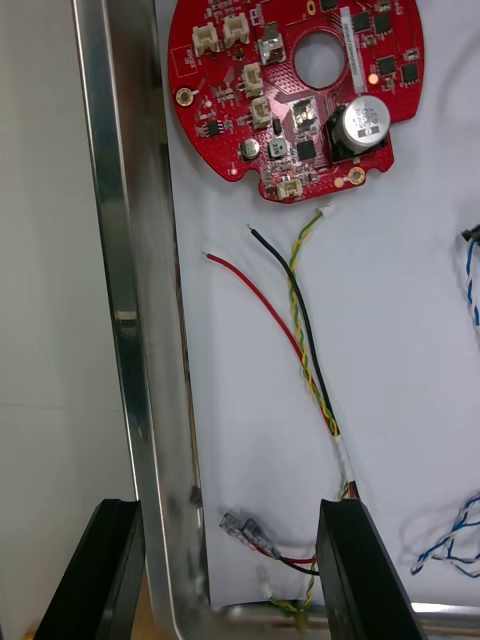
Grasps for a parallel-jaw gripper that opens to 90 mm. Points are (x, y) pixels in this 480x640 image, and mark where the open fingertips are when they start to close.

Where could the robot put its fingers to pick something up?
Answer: [[319, 84], [386, 174]]

